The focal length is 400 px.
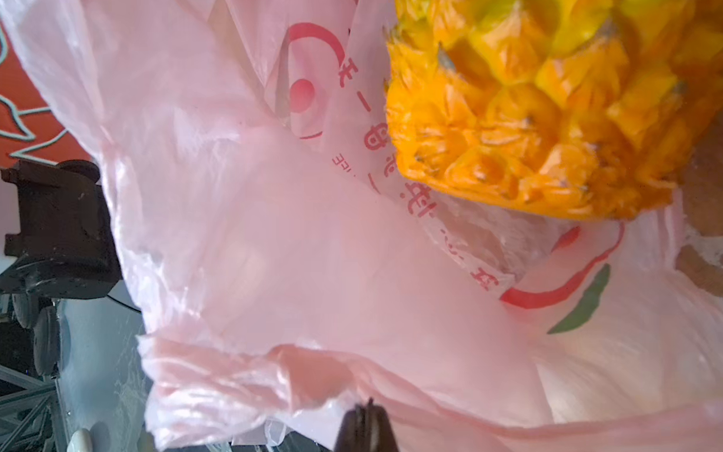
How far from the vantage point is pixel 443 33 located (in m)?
0.110

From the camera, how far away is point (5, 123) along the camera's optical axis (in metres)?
0.523

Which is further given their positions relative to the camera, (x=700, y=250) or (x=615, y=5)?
(x=700, y=250)

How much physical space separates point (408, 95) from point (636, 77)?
0.205ft

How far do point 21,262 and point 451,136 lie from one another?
0.947ft

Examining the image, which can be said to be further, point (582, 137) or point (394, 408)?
point (394, 408)

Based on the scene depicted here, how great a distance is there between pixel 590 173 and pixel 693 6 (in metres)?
0.041

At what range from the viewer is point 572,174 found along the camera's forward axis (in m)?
0.106

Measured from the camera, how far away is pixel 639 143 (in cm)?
10.2

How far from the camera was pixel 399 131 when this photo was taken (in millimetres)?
136

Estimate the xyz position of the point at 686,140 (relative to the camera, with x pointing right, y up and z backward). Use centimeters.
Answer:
(9.1, 2.3, -10.9)

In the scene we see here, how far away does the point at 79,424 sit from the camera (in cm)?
63.8

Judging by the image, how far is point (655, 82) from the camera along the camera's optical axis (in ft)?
0.311

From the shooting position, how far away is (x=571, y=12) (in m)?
0.092

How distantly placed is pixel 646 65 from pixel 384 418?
0.101 m

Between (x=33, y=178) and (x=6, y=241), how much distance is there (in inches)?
1.94

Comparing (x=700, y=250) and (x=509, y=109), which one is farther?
(x=700, y=250)

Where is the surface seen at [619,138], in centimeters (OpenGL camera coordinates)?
(6.8, 2.2, -10.1)

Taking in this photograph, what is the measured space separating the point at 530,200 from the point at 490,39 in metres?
0.046

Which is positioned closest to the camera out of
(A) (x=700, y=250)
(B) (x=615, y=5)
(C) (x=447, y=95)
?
(B) (x=615, y=5)

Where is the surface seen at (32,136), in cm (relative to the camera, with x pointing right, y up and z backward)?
(-45.8, 11.7, -55.1)

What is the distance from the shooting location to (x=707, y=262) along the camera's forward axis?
0.138 metres

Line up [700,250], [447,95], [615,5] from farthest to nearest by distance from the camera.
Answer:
1. [700,250]
2. [447,95]
3. [615,5]
